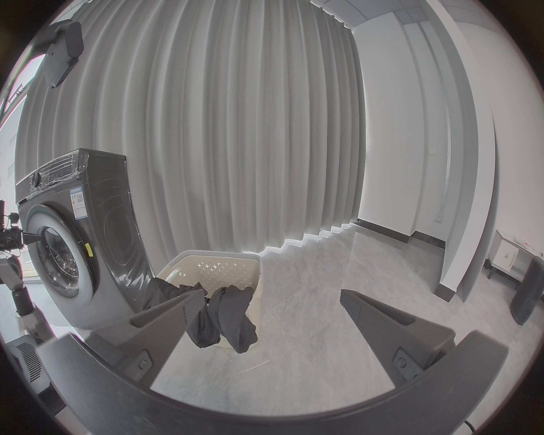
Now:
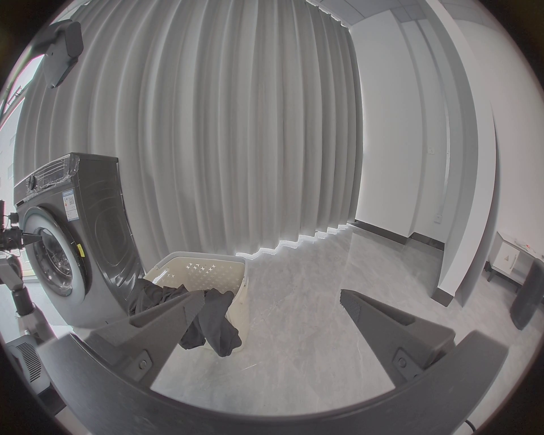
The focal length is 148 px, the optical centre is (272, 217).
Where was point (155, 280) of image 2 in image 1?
[168, 279]
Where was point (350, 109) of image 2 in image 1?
[353, 110]
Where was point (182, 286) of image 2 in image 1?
[198, 284]
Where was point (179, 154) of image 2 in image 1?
[187, 153]
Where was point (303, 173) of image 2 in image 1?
[308, 173]
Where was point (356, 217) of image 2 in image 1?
[359, 216]
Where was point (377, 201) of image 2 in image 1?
[380, 200]
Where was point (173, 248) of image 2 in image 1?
[182, 247]
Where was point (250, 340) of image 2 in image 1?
[262, 337]
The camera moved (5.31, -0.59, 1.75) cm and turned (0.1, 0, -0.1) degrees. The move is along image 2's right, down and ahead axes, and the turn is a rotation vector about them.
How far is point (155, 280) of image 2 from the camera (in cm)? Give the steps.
Match in image 1: (168, 279)
Lens distortion: too large to triangulate
Depth by eye ≈ 45.6 cm
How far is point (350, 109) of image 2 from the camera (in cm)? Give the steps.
Match in image 1: (353, 110)
Lens distortion: too large to triangulate
Depth by eye ≈ 129.1 cm
